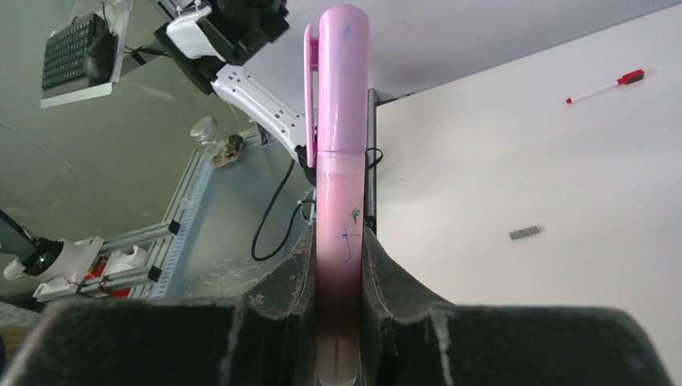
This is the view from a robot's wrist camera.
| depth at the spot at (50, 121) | 55 in. |
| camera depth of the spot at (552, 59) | 25 in. |
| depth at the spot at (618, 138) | 19 in. |
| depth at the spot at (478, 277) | 18 in. |
